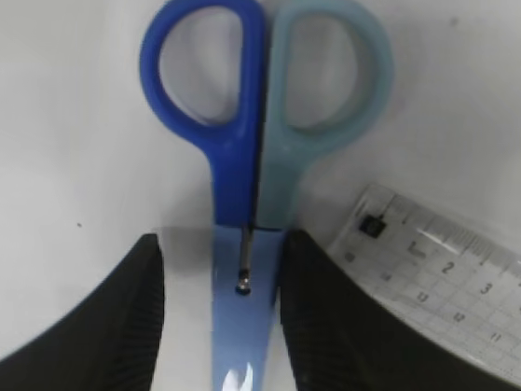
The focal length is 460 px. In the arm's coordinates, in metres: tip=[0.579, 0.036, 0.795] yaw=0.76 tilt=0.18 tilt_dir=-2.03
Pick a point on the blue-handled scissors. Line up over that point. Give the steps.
Blue-handled scissors: pixel (251, 176)
Where the gripper would land: (220, 245)
Offset right in the image: about 0.008 m
Offset up in the image: about 0.024 m
Image right, in the arm's axes = (cos(yaw), sin(yaw)) = (cos(0.76), sin(0.76)) = (0.725, 0.689)
Image up, in the arm's axes = (-sin(yaw), cos(yaw)) = (-0.689, 0.725)
Move = offset right * image right + offset up * image up = 0.008 * (0.725, 0.689) + 0.024 * (-0.689, 0.725) = (-0.011, 0.023) m
Goal = tip + move = (0.579, 0.036) + (-0.011, 0.023) = (0.568, 0.059) m
Length of the move = sqrt((-0.011)^2 + 0.023^2) = 0.025 m
Lined up before moving (within 0.02 m)? 0.025 >= 0.02, so no
